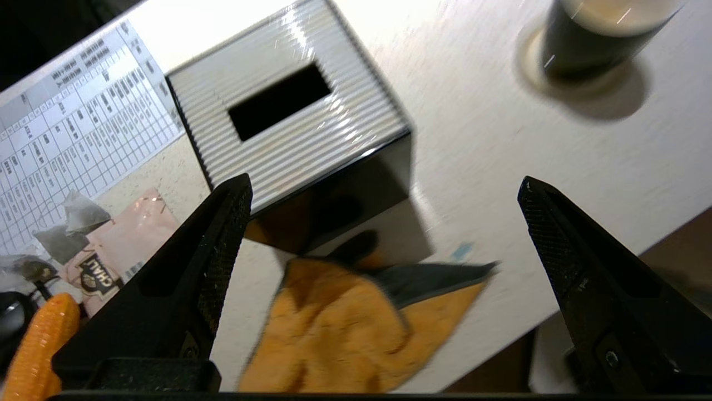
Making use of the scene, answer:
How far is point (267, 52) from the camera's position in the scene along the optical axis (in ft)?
0.84

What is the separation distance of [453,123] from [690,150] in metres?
0.23

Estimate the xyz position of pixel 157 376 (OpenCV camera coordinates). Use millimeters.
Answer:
(-34, 29, 61)

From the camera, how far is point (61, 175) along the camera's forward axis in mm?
434

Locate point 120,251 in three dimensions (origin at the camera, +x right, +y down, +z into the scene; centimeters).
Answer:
(-25.6, 4.9, 38.6)

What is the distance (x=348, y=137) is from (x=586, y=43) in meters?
0.23

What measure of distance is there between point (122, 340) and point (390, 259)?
0.30 m

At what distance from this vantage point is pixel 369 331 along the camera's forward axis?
0.32 meters

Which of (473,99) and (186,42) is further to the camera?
(186,42)

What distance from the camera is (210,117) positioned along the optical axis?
24.8 cm

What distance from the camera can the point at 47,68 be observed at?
48.1 cm

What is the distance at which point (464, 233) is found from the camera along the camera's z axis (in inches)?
14.13

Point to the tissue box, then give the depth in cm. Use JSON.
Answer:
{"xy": [289, 116], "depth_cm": 25.8}

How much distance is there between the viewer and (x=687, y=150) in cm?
35.0

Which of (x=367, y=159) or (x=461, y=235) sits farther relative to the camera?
(x=461, y=235)

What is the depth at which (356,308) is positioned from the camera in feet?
1.07

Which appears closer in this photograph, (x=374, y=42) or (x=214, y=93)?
(x=214, y=93)

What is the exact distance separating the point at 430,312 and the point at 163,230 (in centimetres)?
29.3
